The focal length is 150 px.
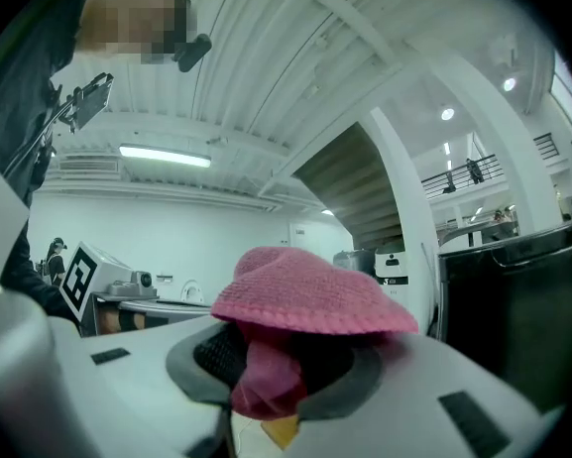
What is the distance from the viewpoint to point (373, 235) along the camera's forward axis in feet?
9.624

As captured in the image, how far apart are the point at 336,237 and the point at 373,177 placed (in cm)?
305.9

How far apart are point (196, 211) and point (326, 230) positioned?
3757mm

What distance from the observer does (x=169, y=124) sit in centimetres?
124.2

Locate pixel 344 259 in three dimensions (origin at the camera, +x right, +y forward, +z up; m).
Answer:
(0.969, 2.374, -0.491)

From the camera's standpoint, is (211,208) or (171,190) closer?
(171,190)

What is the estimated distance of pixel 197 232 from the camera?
264.0cm

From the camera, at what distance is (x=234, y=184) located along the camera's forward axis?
9.611ft

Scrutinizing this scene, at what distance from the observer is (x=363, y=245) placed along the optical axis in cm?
323.7

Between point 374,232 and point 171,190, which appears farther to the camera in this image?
point 374,232

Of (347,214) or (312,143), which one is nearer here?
(312,143)

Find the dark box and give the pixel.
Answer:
(524,302)

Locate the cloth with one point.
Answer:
(301, 302)

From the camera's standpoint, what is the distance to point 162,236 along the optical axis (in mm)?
2220

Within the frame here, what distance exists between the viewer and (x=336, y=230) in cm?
499.3

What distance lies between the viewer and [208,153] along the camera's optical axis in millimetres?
1970

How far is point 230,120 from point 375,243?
11.131 ft

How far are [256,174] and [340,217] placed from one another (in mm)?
1830

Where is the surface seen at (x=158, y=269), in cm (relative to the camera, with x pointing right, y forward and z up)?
(-223.4, 204.6, -68.8)
